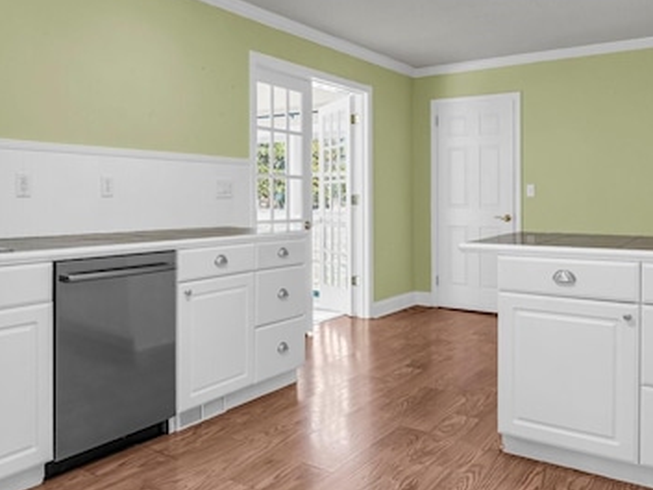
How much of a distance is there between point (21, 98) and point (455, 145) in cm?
396

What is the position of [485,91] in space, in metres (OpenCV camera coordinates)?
(1.45, -1.42, 5.47)

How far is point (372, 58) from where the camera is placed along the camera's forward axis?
5222 mm

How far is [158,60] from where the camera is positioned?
3.36m

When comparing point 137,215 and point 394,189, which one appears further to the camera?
point 394,189

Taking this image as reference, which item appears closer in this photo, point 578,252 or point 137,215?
point 578,252

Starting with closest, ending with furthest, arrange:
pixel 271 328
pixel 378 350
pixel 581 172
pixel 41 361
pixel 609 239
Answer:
pixel 41 361, pixel 609 239, pixel 271 328, pixel 378 350, pixel 581 172

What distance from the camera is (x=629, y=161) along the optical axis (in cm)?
485

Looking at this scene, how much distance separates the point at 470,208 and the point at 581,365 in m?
3.39

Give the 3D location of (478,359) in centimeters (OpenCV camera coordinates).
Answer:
(100, 75, 406)

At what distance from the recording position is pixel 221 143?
3.79 meters

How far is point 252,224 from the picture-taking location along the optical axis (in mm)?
4071

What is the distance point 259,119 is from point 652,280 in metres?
2.75

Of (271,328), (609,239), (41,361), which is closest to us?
(41,361)

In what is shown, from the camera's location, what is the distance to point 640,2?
3.85 m

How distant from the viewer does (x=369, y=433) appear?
2.82 m

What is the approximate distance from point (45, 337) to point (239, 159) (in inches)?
77.5

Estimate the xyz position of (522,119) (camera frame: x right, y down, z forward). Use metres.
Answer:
(1.73, -1.12, 5.29)

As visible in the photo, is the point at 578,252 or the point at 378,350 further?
the point at 378,350

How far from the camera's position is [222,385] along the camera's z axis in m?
2.99

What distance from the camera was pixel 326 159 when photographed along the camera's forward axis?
5516 mm

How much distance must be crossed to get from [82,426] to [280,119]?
261cm

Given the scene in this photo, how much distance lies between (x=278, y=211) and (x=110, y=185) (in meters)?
1.45
